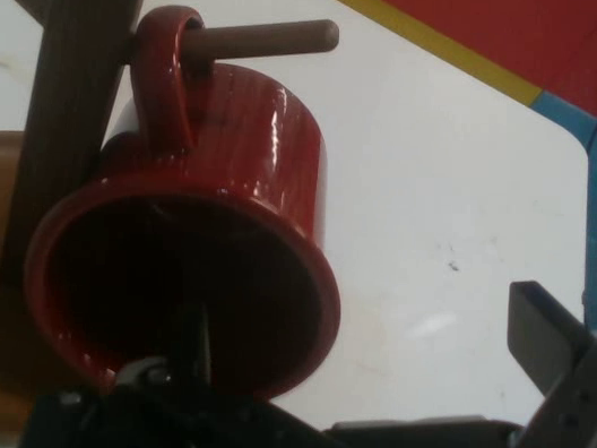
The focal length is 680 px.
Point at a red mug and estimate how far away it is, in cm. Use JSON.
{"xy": [214, 243], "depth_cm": 28.5}
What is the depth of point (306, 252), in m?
0.198
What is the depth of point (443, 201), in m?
0.446
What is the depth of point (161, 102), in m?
0.202
